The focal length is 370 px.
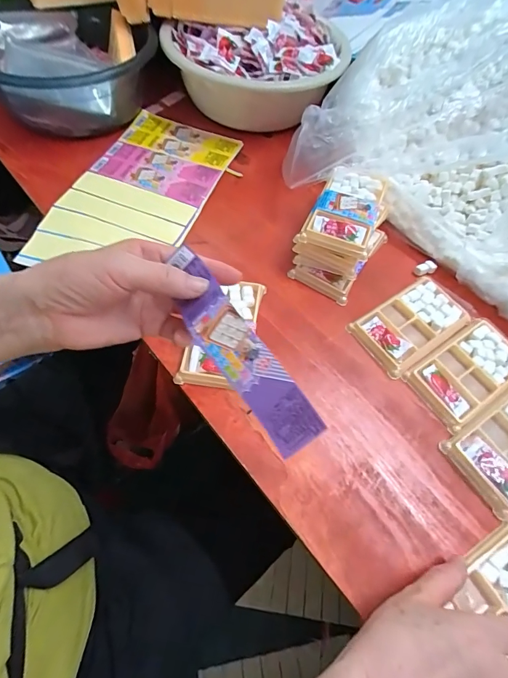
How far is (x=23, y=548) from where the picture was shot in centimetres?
31.2

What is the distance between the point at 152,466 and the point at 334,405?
1.167 feet

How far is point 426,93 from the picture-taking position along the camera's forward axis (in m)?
0.499

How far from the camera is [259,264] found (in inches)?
18.45

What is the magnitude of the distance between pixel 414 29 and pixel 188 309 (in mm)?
517

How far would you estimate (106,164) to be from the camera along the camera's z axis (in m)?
0.537

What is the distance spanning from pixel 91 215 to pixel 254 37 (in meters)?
0.357

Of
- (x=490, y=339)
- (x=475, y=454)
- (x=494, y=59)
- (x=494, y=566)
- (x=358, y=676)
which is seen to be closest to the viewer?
(x=358, y=676)

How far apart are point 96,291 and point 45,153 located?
1.387ft

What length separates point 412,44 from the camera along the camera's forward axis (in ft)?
1.520

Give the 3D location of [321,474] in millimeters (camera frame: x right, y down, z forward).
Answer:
(64, 127, 352)

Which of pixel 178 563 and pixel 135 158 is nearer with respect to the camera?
pixel 178 563

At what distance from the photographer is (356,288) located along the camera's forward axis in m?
0.463

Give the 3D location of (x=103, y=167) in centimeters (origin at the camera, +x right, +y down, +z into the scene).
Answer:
(-21.5, -24.6, 53.6)

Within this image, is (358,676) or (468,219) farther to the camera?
(468,219)

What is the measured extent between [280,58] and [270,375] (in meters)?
0.521

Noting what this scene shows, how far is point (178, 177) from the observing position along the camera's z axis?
53.3 cm

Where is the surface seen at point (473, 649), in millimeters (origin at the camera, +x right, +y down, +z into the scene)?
(142, 201, 242)

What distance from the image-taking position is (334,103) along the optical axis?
1.569 feet

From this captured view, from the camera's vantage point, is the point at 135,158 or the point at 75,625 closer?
the point at 75,625

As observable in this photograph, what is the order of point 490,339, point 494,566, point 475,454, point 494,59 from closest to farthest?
point 494,566, point 475,454, point 490,339, point 494,59

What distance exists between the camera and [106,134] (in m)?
0.582

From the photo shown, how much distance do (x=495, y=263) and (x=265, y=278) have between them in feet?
0.927
